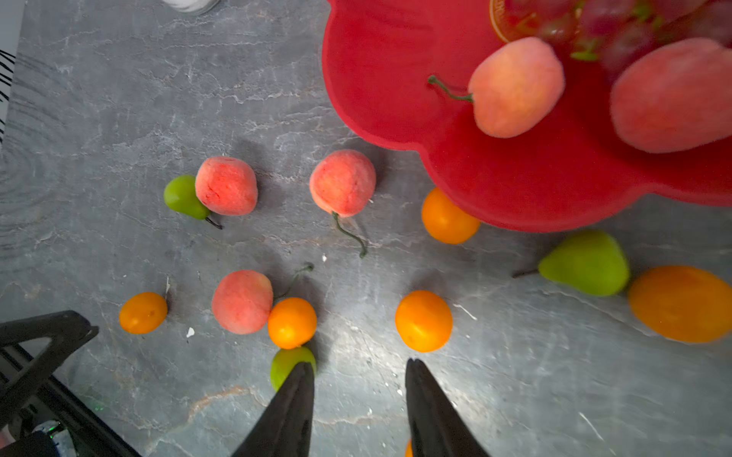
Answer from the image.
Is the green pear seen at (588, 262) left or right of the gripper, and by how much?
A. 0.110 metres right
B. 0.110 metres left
A. 0.110 metres right
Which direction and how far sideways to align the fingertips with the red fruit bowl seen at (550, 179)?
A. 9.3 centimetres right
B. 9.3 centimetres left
A. 9.3 centimetres right
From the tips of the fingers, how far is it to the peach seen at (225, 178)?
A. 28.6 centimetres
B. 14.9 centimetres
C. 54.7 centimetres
B. 14.9 centimetres
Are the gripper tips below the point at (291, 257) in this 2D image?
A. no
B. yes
B. yes
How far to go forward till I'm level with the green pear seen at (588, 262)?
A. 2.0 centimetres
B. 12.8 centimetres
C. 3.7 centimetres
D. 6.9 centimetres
C. 3.7 centimetres
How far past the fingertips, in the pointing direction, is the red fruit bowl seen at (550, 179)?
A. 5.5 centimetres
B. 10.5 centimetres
A. 5.5 centimetres
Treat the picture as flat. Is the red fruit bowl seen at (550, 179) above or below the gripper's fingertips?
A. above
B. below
A. above
